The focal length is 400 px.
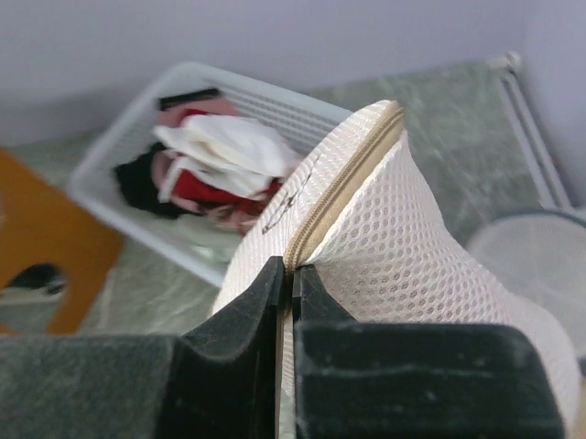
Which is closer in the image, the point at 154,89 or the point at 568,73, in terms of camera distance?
the point at 568,73

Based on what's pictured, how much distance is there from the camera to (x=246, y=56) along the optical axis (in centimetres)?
62.4

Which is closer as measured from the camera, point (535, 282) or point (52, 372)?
point (52, 372)

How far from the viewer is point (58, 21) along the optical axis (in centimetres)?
56.8

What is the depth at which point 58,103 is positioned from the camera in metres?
0.703

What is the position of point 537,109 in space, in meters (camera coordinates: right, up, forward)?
(0.376, 0.170, 0.592)

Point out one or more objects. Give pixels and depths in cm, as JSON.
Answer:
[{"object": "grey round disc", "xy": [555, 284], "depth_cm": 40.5}, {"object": "laundry bag", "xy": [389, 229], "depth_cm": 14.3}]

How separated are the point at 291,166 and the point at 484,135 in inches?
11.41

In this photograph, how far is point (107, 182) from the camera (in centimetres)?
56.3

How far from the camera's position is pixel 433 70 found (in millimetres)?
637

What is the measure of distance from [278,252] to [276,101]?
0.440 metres

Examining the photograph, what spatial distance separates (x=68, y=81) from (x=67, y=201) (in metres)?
0.281

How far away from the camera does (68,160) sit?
721mm

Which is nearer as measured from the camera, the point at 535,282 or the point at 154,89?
the point at 535,282

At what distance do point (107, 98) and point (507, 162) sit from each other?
0.649 m

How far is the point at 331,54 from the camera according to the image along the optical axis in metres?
0.623

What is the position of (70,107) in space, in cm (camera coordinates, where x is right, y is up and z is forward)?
(-39.1, 19.7, 70.9)

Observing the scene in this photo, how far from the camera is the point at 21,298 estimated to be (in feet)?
1.855
